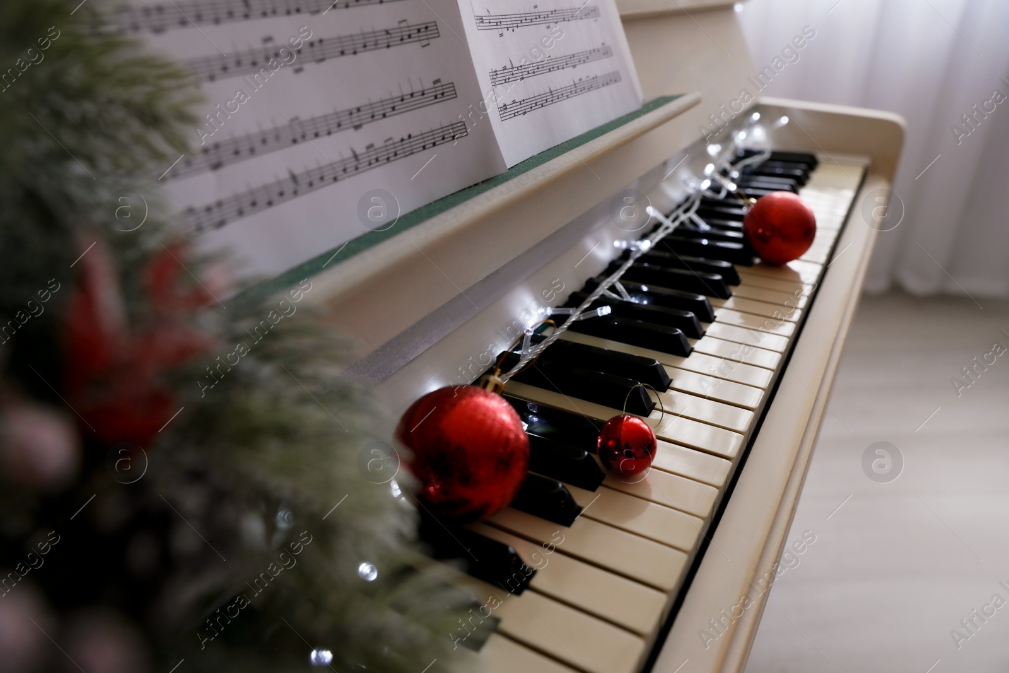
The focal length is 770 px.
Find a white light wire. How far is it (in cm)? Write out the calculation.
Position in the image: (633, 257)
Edge pixels: (502, 383), (764, 148)
Size in the image = sqrt((764 - 502)**2 + (383 - 148)**2) = 352 px
Physical size ~ 25.5 cm
Depth = focal length * physical size / size in the image = 770 * 25.5 / 352 = 55.8 cm
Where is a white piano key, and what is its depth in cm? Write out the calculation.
Position in the image: (656, 421)
Edge pixels: (507, 386), (741, 445)
Size in the image = sqrt((741 - 507)**2 + (445 - 386)**2) = 241 px
Physical size ~ 11.9 cm
Depth = focal length * physical size / size in the image = 770 * 11.9 / 241 = 38.0 cm
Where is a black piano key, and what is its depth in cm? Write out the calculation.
Position in the image: (583, 383)
Edge pixels: (499, 356), (654, 403)
Size in the image = sqrt((654 - 499)**2 + (403 - 356)**2) = 162 px
Physical size ~ 8.5 cm
Depth = focal length * physical size / size in the image = 770 * 8.5 / 162 = 40.4 cm
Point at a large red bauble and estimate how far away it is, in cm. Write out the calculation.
Position in the image: (465, 451)
Edge pixels: (440, 388), (489, 516)
Size in the image = sqrt((489 - 440)**2 + (516 - 388)**2) = 137 px
Physical size ~ 5.4 cm
Depth = focal length * physical size / size in the image = 770 * 5.4 / 137 = 30.4 cm
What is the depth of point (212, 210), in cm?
28.1
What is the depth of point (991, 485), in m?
0.761
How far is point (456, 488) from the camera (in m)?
0.306
